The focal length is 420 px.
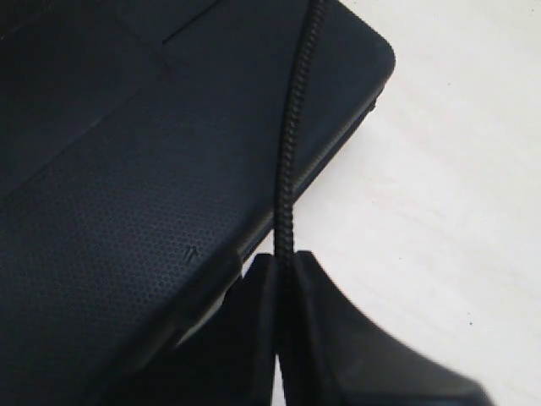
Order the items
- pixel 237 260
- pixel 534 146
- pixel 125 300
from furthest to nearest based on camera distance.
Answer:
pixel 534 146 > pixel 237 260 > pixel 125 300

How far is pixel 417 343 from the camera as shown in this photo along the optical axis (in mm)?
207

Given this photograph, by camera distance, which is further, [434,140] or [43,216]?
[434,140]

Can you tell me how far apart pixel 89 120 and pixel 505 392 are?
9.03 inches

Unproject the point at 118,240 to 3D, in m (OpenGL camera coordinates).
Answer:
(-0.047, -0.017, -0.130)

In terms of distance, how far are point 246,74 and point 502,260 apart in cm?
18.2

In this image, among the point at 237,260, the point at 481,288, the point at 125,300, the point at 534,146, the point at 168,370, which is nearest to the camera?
the point at 168,370

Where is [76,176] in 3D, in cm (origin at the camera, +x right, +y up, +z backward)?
(-6.1, 0.3, -13.3)

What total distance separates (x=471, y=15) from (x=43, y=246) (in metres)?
0.32

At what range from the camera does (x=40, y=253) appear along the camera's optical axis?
124 mm

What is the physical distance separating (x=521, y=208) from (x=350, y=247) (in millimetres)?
119

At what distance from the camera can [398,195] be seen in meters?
0.23

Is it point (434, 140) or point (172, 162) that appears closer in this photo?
point (172, 162)

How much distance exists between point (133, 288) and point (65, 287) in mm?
19

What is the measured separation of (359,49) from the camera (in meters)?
0.18

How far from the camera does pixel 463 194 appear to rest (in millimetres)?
248

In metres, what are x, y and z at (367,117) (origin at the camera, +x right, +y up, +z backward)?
(0.058, 0.041, -0.250)

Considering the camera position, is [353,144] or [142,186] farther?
[353,144]

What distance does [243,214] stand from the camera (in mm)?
144

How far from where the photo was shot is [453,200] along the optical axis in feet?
0.80

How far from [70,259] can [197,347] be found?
0.07 meters

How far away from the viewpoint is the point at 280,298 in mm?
109

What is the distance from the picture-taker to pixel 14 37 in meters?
0.14
